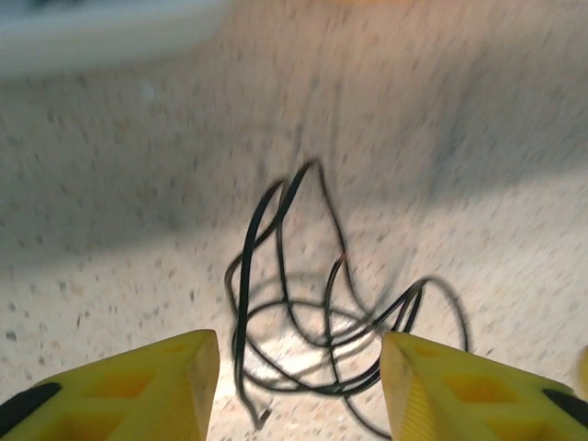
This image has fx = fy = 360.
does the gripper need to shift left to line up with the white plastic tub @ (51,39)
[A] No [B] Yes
[B] Yes
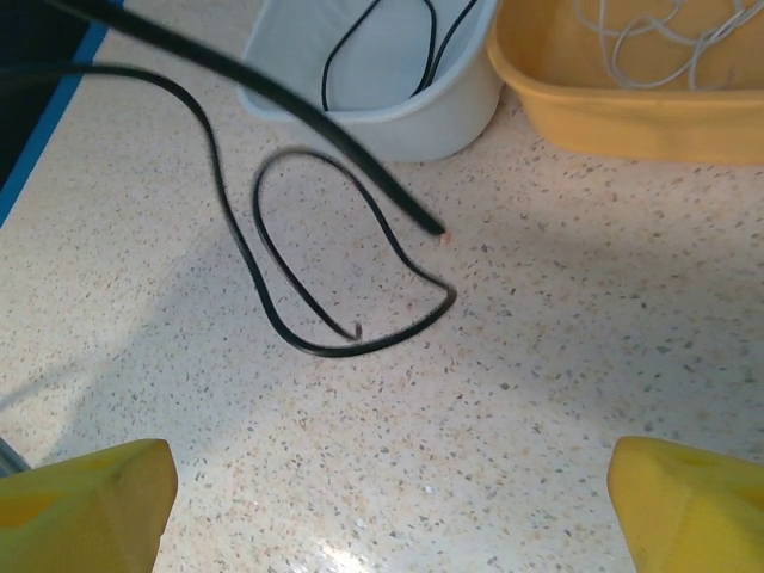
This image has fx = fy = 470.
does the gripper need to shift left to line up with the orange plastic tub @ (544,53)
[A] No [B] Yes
[A] No
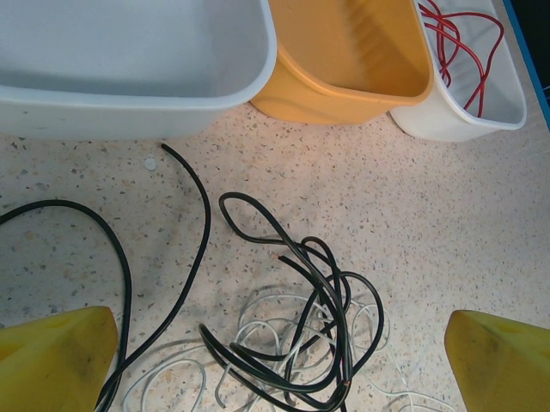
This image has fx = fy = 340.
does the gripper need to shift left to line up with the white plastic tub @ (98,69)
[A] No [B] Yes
[B] Yes
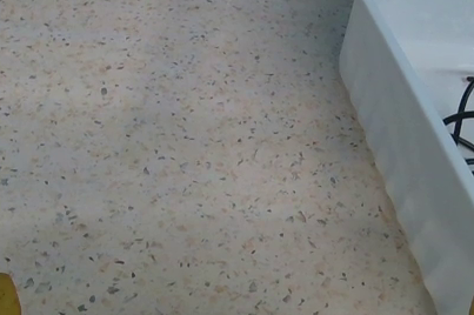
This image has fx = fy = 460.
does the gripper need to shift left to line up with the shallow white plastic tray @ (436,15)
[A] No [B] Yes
[A] No
